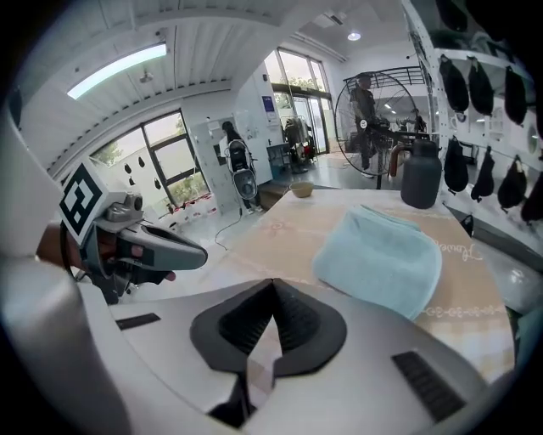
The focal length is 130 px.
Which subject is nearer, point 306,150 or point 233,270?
point 233,270

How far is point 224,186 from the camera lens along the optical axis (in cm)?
252.9

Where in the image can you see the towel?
[382,259]

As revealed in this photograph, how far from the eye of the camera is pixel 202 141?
2.034 m

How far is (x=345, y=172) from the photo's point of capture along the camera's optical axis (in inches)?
94.33

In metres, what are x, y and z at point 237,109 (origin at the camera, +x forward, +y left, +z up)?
(2.404, 0.858, 2.444)

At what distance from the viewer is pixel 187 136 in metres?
2.318

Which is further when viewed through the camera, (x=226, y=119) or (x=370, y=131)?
(x=226, y=119)

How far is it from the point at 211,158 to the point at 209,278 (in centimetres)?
254.8

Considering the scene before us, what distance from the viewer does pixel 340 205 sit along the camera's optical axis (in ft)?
1.447

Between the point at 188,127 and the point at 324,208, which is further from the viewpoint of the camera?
the point at 188,127

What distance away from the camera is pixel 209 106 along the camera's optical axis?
2124 mm

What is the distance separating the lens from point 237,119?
2344 mm

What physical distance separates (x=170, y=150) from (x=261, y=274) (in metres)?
3.385

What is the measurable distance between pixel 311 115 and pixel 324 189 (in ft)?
16.802

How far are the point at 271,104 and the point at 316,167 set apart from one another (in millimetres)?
2160

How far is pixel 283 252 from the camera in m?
0.310

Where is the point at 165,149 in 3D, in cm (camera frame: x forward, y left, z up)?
(215.0, 241.0, 146.0)
